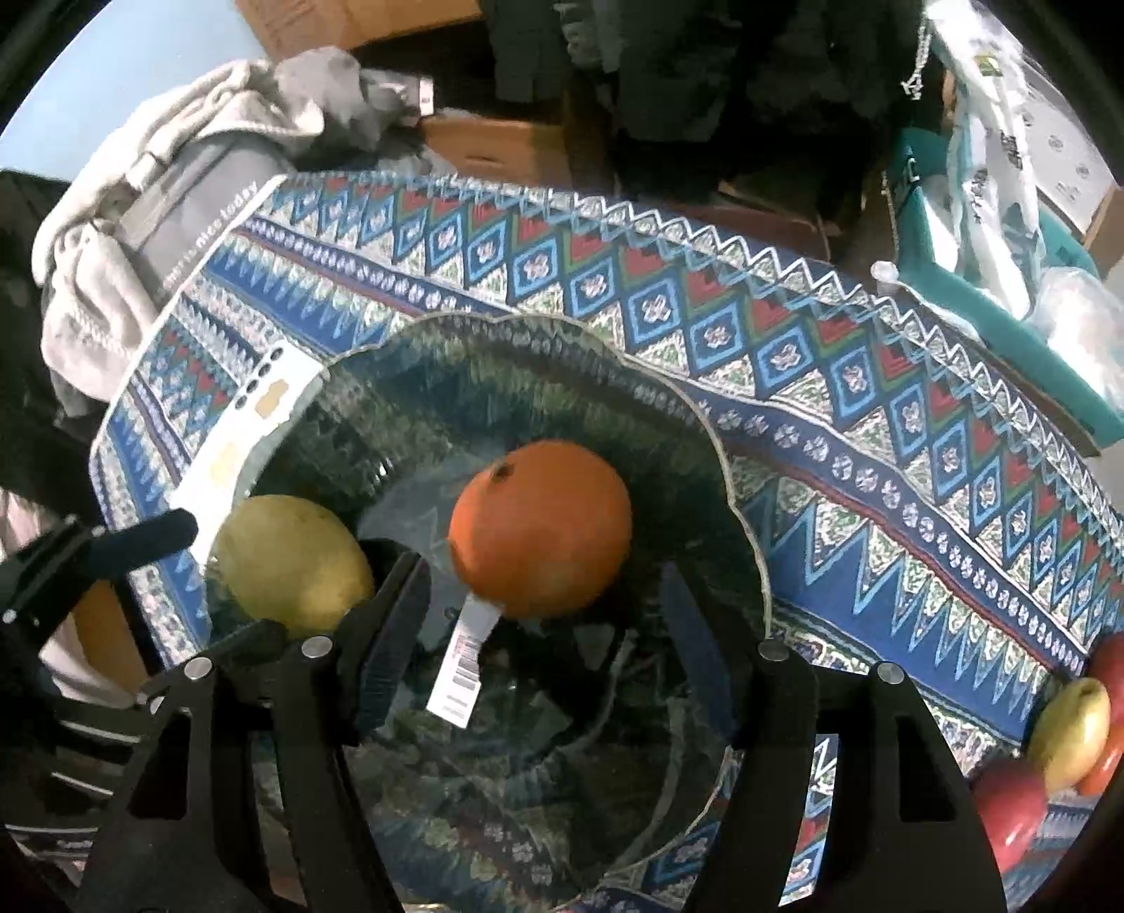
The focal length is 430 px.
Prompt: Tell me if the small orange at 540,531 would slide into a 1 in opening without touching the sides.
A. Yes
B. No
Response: B

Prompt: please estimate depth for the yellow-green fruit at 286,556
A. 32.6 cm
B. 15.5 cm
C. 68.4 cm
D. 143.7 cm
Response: B

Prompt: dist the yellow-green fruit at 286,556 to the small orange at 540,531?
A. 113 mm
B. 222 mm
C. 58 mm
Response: A

